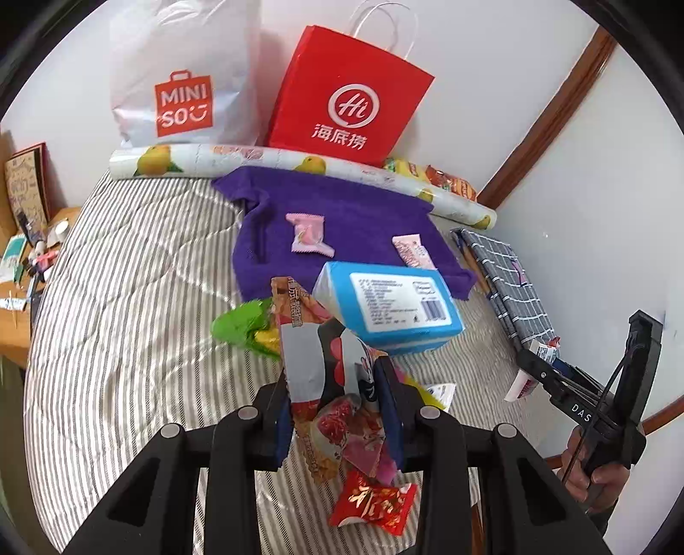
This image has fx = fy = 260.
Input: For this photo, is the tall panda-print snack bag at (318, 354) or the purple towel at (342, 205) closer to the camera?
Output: Closer: the tall panda-print snack bag
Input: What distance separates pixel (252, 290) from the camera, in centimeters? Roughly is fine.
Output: Close to 25 centimeters.
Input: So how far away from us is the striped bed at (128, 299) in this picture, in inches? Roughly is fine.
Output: Its depth is about 8 inches.
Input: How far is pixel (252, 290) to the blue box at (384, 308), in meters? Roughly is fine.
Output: Somewhere around 0.13 meters.
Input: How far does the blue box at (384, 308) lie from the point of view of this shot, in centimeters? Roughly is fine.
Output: Estimated at 24 centimeters.
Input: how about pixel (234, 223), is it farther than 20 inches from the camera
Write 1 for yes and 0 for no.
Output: 0
